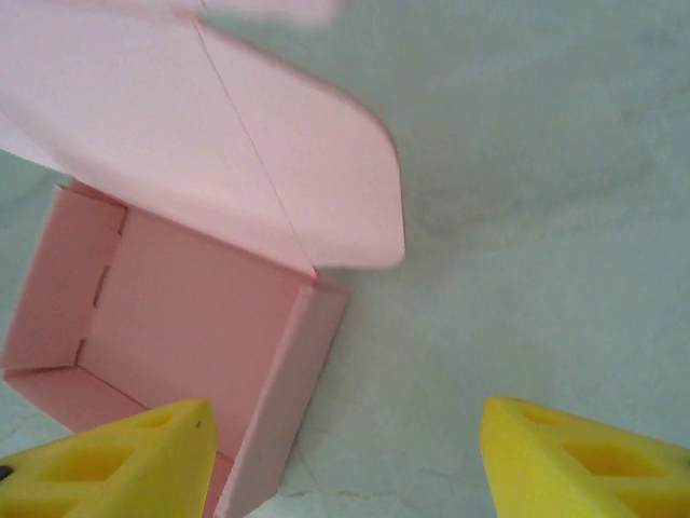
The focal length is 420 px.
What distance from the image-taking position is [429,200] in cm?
19.3

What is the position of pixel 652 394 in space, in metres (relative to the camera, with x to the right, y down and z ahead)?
(0.118, 0.050, 0.158)

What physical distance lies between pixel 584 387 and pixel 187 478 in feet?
0.499

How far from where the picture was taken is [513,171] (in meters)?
0.183

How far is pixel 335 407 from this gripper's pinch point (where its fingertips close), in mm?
109

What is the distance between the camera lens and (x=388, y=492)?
185mm

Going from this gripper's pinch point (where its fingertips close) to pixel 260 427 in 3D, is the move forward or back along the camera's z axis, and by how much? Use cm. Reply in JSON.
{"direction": "forward", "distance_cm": 7.2}

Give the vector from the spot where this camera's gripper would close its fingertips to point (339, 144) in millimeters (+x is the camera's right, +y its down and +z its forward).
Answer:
(-2, -61, 0)

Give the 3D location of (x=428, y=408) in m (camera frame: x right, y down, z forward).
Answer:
(0.038, 0.064, 0.183)

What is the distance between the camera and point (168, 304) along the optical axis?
0.767 ft

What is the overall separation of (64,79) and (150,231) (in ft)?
0.431

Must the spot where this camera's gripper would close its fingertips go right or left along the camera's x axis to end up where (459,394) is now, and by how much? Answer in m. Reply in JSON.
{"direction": "right", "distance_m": 0.050}

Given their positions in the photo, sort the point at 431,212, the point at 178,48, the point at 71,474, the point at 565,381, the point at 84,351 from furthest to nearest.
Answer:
the point at 84,351
the point at 431,212
the point at 565,381
the point at 178,48
the point at 71,474

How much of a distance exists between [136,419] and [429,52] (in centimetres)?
19.6

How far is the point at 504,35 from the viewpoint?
0.191 meters

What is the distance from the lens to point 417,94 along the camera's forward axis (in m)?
0.201

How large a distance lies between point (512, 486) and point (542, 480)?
0.013m

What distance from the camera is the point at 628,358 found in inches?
6.37

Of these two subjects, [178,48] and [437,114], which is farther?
[437,114]

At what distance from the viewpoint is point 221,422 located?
215mm

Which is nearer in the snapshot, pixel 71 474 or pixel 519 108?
pixel 71 474

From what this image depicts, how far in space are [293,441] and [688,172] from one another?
20.2cm

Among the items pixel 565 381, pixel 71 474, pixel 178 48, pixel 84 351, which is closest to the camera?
pixel 71 474

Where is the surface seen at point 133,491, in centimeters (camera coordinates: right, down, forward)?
(-3.0, 3.3, 6.1)

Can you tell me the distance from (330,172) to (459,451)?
5.36 inches

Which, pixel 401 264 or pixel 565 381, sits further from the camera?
pixel 401 264

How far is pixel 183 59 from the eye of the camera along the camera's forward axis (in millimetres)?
91
